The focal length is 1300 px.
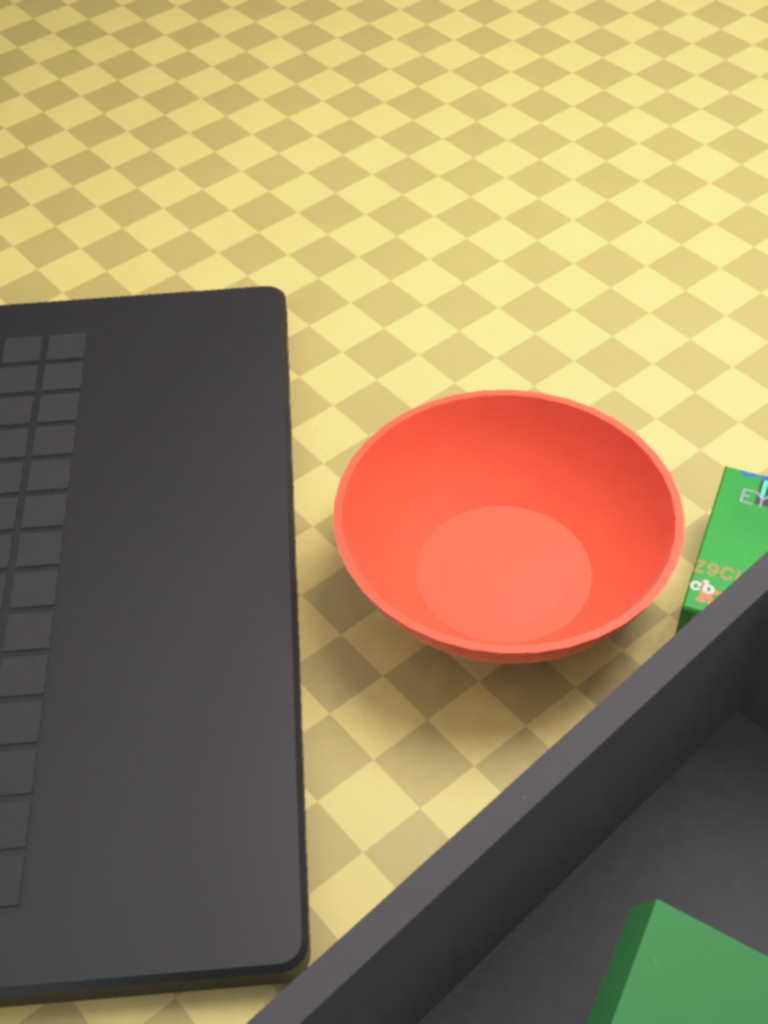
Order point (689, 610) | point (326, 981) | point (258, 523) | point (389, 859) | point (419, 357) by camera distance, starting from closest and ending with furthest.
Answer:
1. point (326, 981)
2. point (389, 859)
3. point (689, 610)
4. point (258, 523)
5. point (419, 357)

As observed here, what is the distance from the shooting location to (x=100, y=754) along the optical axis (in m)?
0.426

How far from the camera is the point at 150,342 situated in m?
0.561

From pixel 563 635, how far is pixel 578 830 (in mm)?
90

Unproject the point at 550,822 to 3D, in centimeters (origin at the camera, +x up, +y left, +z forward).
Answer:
(-8.5, -4.6, 35.7)

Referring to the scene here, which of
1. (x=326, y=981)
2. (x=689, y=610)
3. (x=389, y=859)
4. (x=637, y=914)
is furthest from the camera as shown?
(x=689, y=610)

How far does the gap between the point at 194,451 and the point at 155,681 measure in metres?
0.109

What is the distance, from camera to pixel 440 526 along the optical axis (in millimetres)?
496

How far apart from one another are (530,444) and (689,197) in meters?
0.210

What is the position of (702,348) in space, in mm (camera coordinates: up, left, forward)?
(71, -139, 564)

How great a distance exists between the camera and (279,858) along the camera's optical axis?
0.399m

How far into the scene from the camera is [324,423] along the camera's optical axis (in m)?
0.541

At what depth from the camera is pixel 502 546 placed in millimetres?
489

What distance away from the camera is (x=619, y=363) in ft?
1.836

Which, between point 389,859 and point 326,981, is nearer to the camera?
point 326,981

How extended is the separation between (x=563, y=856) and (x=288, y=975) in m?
0.088

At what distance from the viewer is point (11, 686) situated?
44.4 centimetres

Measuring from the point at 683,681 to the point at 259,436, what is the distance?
0.216m

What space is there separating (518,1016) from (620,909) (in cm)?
4.6

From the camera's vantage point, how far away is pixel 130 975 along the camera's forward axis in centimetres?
37.7

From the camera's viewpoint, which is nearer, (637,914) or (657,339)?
(637,914)

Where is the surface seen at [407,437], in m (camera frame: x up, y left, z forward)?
(0.028, -0.009, 0.490)

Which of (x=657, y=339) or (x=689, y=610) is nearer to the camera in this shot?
(x=689, y=610)
